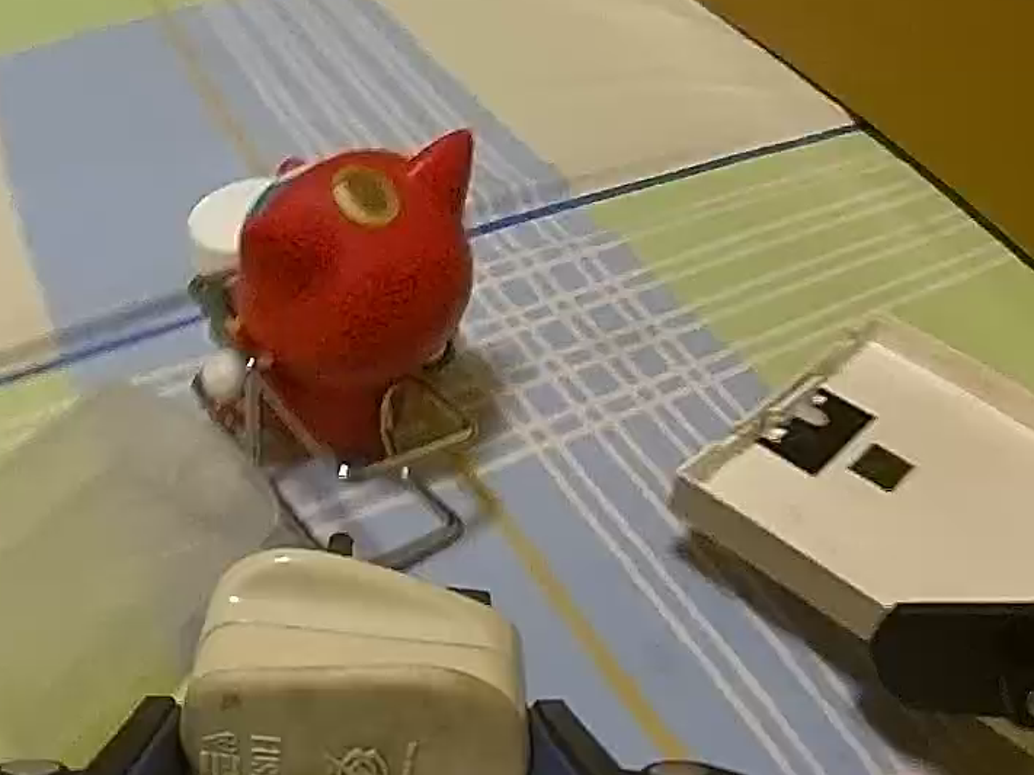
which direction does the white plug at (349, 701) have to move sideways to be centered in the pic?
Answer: right
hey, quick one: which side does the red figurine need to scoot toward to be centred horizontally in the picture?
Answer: right
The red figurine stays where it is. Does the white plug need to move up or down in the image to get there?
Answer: up
